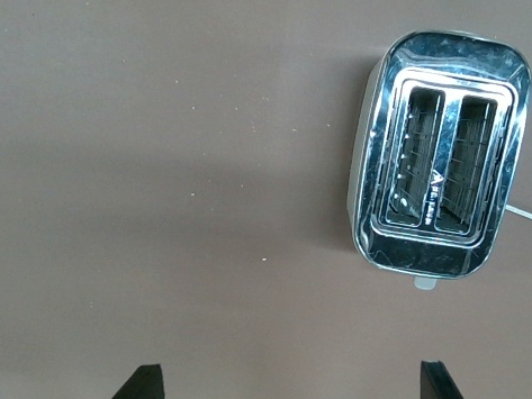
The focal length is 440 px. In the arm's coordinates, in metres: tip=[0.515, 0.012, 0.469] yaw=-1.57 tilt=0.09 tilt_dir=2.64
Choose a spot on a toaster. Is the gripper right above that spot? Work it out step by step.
Toaster: pixel (442, 188)
Going straight down, the gripper lands at: (324, 190)
Gap right in the picture ≈ 0.124 m
Gap up in the picture ≈ 0.029 m
Picture right, in the arm's axes = (cos(yaw), sin(yaw)) = (cos(-1.57), sin(-1.57)) = (0.001, -1.000)
Picture up, in the arm's axes = (-sin(yaw), cos(yaw)) = (1.000, 0.001)
Move = gap right * picture right + gap up * picture up = 0.124 * (0.001, -1.000) + 0.029 * (1.000, 0.001) = (0.029, -0.124) m
New position = tip + move = (0.515, 0.012) + (0.029, -0.124) = (0.544, -0.112) m
Length of the move = sqrt(0.029^2 + (-0.124)^2) = 0.127 m
Lined up (within 0.02 m)? 0.127 >= 0.02, so no
